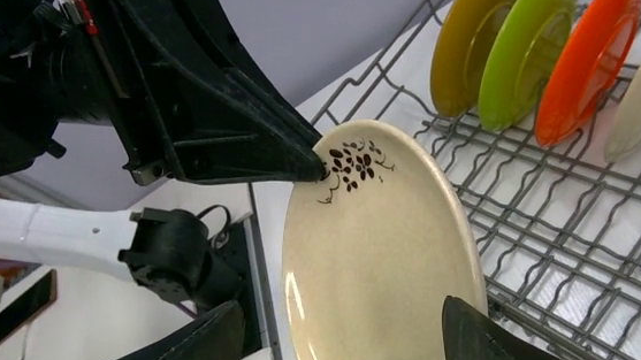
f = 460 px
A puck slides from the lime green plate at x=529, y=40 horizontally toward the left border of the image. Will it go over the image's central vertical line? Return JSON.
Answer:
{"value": "yes"}
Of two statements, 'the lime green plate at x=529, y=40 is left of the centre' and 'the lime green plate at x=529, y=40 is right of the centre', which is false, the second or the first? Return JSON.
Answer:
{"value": "the first"}
